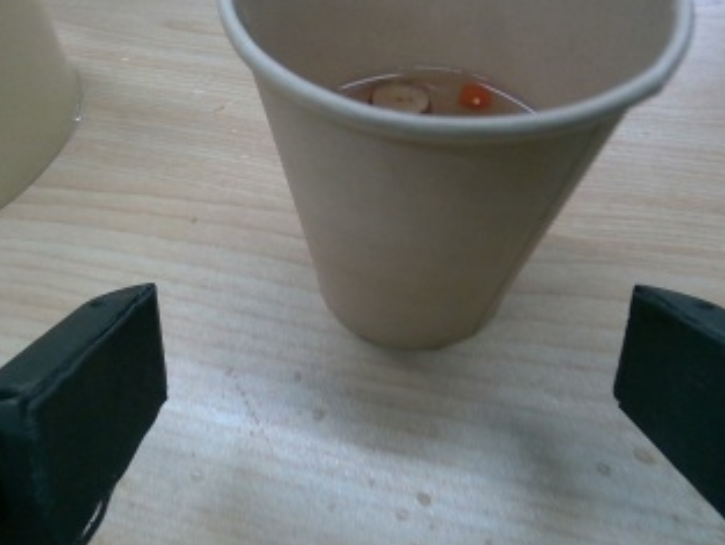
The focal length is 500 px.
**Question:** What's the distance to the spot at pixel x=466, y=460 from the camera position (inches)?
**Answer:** 4.8 inches

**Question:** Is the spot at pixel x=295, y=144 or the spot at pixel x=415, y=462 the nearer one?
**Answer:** The spot at pixel x=295, y=144

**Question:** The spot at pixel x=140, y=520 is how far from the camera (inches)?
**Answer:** 4.5 inches

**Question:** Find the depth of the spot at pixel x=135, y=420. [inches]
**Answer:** 3.1 inches

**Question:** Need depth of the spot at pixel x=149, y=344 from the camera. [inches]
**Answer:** 3.2 inches

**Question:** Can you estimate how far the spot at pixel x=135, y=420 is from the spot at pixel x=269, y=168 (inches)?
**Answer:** 4.5 inches

